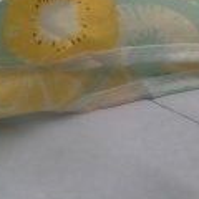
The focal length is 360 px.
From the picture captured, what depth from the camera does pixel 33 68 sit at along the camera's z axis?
0.426 feet

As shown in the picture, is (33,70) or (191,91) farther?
(191,91)

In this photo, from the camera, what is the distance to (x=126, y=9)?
0.140 meters

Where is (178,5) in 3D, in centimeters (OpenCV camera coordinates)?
(3.2, -3.9, 15.0)

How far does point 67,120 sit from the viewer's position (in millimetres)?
151

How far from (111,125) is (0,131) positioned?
4.6 centimetres

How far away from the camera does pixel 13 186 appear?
0.140 meters

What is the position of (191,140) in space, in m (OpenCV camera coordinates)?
(0.035, 0.016, 0.147)

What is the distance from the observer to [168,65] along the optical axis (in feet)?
0.486

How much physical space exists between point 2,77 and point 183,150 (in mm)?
74

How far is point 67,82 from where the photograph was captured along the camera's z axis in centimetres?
13.9

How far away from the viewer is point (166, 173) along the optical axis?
141mm

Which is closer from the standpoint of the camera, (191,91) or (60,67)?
(60,67)

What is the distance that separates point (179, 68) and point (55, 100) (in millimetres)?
52

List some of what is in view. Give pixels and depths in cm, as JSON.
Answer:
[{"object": "fruit-print garment", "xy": [58, 22], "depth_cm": 12.8}]

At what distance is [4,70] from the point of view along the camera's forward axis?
0.127 meters
